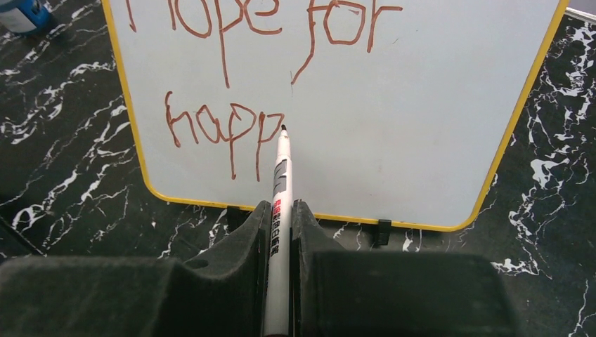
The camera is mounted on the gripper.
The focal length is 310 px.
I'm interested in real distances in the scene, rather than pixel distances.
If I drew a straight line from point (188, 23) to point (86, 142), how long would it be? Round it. Point (188, 23) and point (86, 142) sit about 26 cm from each other.
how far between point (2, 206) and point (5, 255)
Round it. The 3D distance between point (2, 206) and point (5, 255) comes to 6 cm.
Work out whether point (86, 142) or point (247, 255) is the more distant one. Between point (86, 142) and point (247, 255), the greater distance from the camera belongs to point (86, 142).
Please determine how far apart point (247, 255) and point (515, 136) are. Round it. The distance of point (247, 255) from point (515, 136) is about 43 cm.
